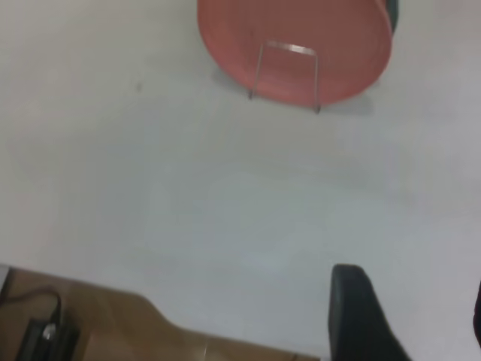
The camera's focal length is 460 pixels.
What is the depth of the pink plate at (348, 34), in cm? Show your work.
Actual size ≈ 20.6 cm
Opposite edges: (210, 53), (390, 53)
Apparent size = 390 − 210 = 180 px
Depth = focal length × actual size ÷ apparent size = 460 × 20.6 ÷ 180 = 52.6 cm
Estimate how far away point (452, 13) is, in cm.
59.6
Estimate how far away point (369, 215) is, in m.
0.51
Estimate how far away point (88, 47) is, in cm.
60.5
